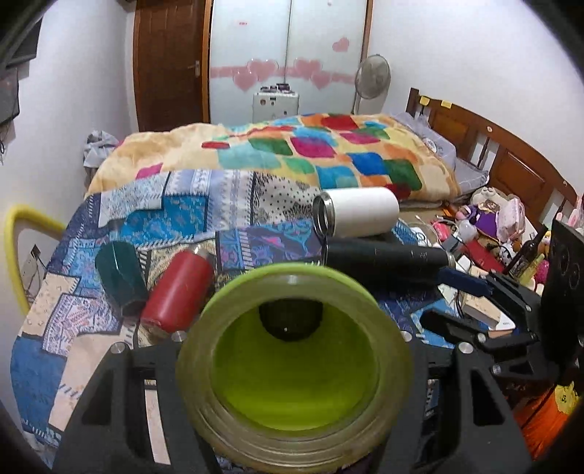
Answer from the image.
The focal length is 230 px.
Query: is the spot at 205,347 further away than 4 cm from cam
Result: Yes
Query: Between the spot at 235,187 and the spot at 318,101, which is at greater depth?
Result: spot at 318,101
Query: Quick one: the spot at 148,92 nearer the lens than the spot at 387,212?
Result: No
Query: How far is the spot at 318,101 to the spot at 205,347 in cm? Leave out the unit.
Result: 232.4
